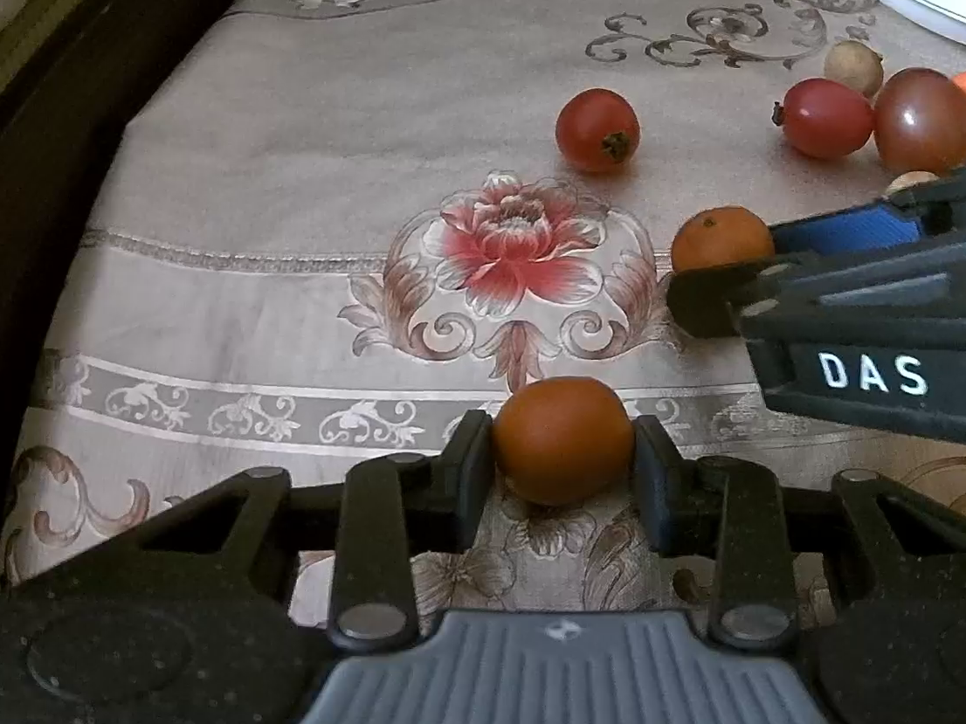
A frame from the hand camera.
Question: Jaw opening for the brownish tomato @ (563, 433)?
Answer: 3.2 centimetres

